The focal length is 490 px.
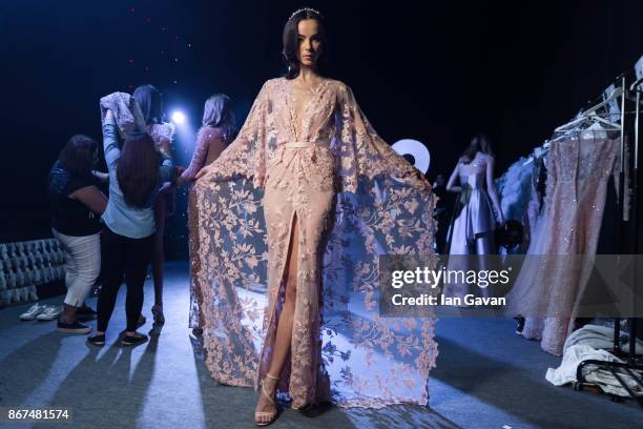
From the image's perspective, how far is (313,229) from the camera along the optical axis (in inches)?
79.5

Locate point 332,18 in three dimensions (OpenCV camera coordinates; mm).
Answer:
(148, -2635, 6547)

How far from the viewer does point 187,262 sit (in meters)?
7.33

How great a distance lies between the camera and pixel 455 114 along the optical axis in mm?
6684

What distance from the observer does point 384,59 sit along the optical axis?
675cm

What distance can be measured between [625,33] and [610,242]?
160 cm

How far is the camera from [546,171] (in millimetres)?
3779

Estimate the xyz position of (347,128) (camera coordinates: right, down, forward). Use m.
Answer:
(0.12, -0.39, 2.20)

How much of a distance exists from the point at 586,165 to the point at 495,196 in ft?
3.74

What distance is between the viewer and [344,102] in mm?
2193

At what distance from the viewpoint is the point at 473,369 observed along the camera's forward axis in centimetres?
270

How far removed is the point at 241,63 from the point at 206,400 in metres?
5.82

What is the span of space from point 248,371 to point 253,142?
1103mm

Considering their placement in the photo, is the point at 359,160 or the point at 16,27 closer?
the point at 359,160

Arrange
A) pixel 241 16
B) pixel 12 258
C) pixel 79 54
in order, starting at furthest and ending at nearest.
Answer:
1. pixel 241 16
2. pixel 79 54
3. pixel 12 258

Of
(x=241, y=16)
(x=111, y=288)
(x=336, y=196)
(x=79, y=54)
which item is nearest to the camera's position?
(x=336, y=196)

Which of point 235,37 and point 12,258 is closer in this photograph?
point 12,258

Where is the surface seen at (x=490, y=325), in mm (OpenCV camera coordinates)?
(1313, 863, 3791)

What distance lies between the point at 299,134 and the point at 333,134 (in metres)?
0.18

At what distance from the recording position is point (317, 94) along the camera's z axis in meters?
2.11

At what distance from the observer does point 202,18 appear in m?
6.61

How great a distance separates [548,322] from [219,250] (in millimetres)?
2141

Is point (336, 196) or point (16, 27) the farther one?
point (16, 27)
